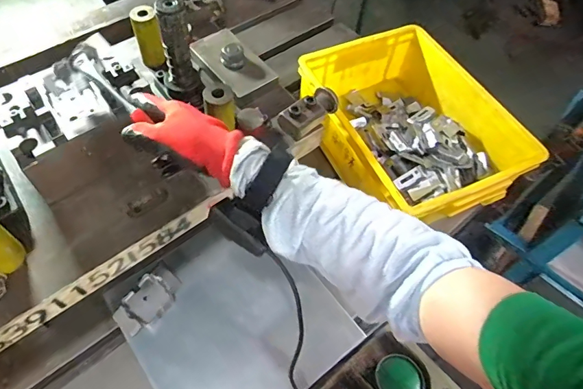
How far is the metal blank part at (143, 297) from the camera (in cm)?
57.8
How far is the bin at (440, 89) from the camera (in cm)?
72.5
